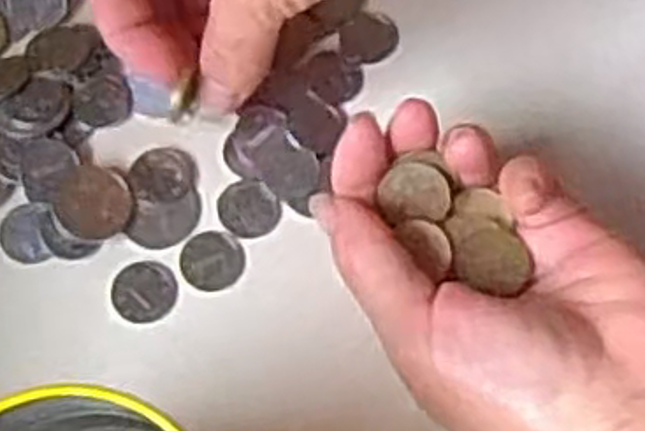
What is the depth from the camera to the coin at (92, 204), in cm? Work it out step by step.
Edge pixels: (51, 203), (134, 203)
True size across the line of sight: about 2.6 cm
Apparent size = 134 - 51 = 83 px
Focal length: about 1140 px
Depth = focal length * true size / apparent size = 1140 * 2.6 / 83 = 35.7 cm
